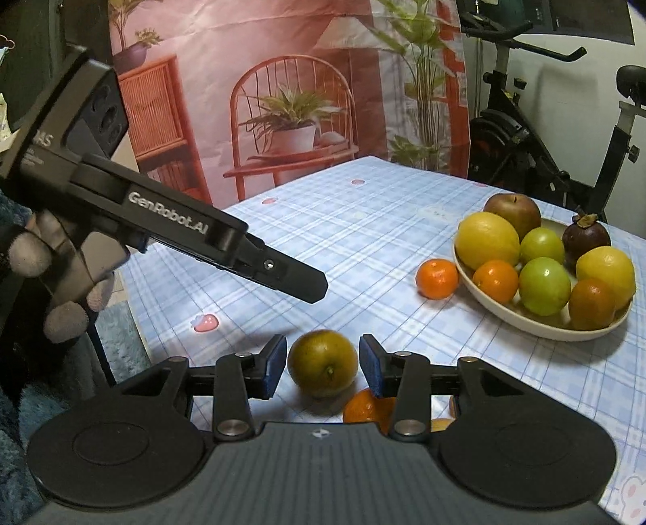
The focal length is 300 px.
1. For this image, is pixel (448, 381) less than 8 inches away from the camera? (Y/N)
Y.
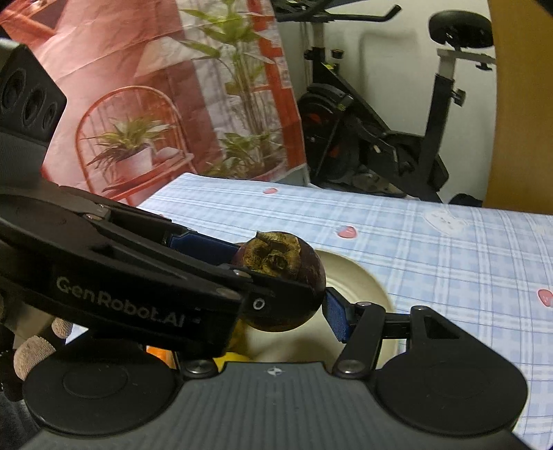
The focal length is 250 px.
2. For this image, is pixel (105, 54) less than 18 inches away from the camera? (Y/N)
N.
